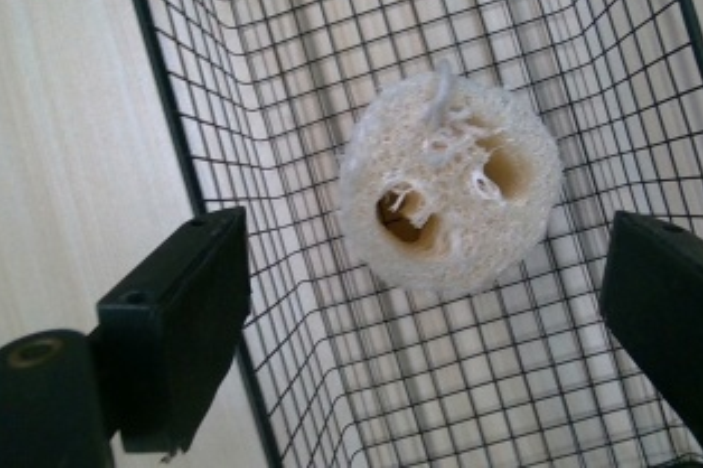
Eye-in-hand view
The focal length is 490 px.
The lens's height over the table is 8.4 inches.
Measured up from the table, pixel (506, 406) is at 0.0 inches.
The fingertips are 4.0 inches off the table.
